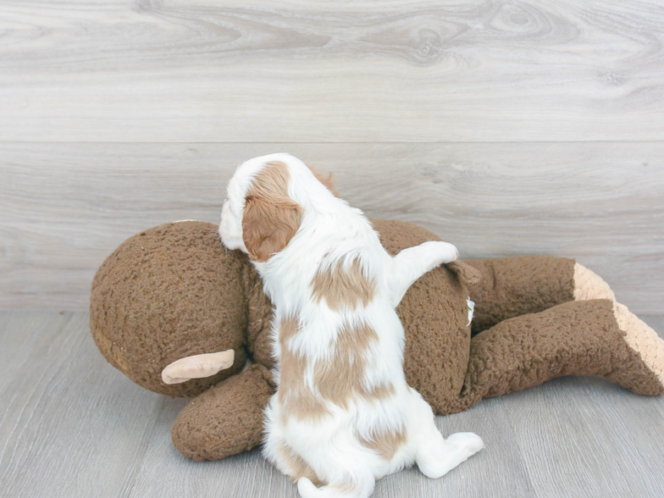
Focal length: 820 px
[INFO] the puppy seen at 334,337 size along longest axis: 277 mm
